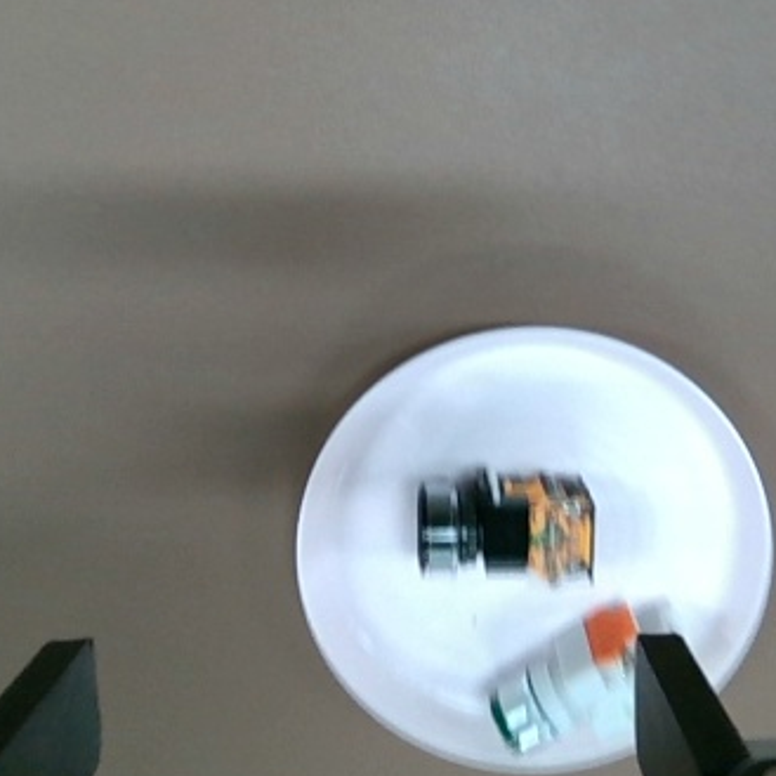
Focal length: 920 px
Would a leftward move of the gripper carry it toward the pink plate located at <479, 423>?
No
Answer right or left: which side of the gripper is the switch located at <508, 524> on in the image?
Right
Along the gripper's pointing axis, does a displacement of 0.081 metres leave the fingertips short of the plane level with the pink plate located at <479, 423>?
Yes
